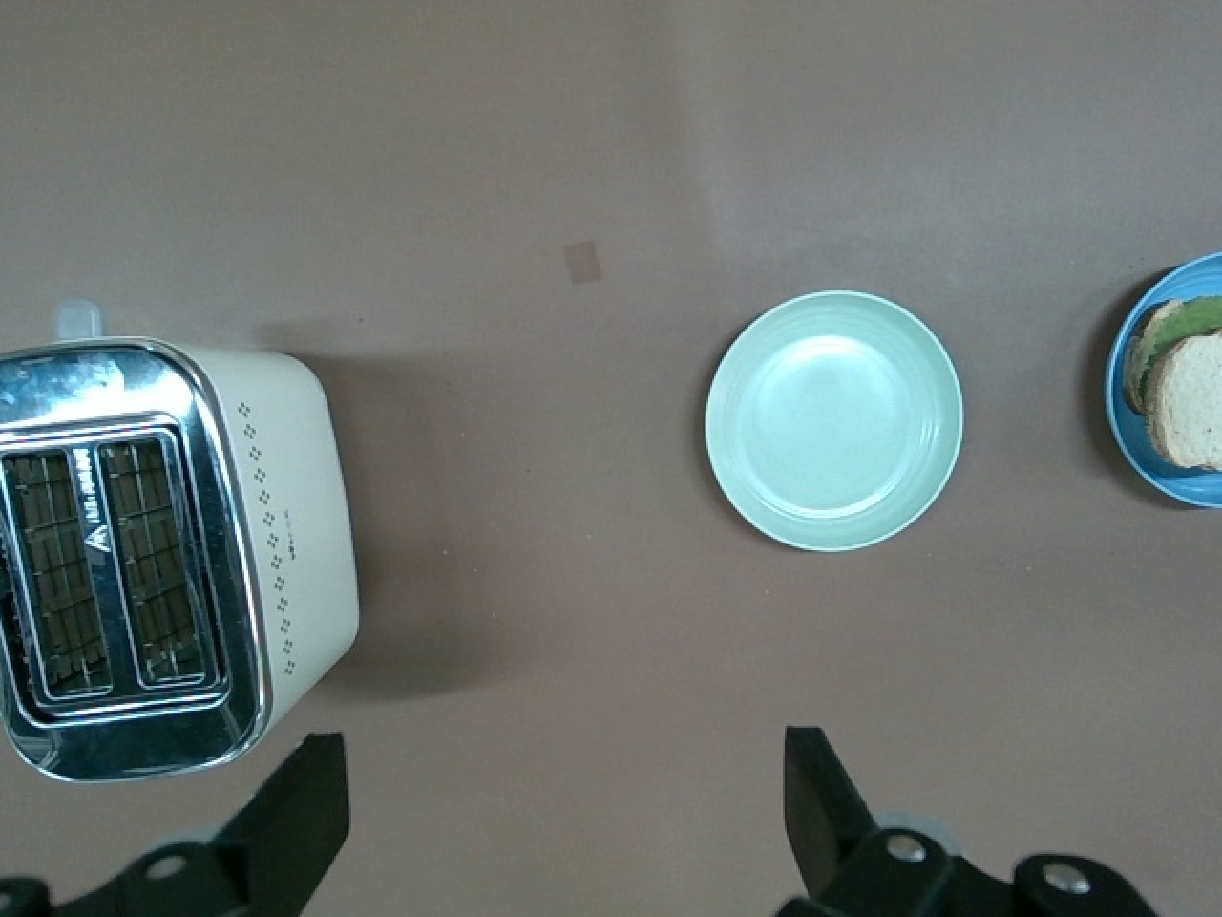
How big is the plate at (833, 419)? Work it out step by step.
Actual span ≈ 19.9 cm
Edges: (833, 291), (833, 551)
Span in pixels = 551 − 291 = 260 px
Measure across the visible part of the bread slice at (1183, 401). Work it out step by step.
Actual span ≈ 9.3 cm
Edges: (1183, 339), (1183, 467)
Span in pixels = 467 − 339 = 128 px
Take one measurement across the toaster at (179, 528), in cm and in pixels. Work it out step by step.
Actual span ≈ 23.7 cm
Edges: (179, 346), (179, 770)
Span in pixels = 770 − 346 = 424 px
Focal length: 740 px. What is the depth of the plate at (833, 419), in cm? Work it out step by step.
Depth = focal length × actual span / span in pixels = 740 × 19.9 / 260 = 56.6 cm
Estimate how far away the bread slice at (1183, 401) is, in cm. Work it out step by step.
Depth = focal length × actual span / span in pixels = 740 × 9.3 / 128 = 53.8 cm
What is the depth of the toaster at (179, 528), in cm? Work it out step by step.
Depth = focal length × actual span / span in pixels = 740 × 23.7 / 424 = 41.4 cm
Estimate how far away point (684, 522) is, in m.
0.591
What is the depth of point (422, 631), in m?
0.595
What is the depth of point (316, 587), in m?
0.486
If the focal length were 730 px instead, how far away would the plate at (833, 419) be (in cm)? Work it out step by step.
Depth = focal length × actual span / span in pixels = 730 × 19.9 / 260 = 55.9 cm
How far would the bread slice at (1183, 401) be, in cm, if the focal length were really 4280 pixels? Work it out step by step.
Depth = focal length × actual span / span in pixels = 4280 × 9.3 / 128 = 311.0 cm
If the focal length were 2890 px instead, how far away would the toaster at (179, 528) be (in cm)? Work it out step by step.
Depth = focal length × actual span / span in pixels = 2890 × 23.7 / 424 = 161.5 cm
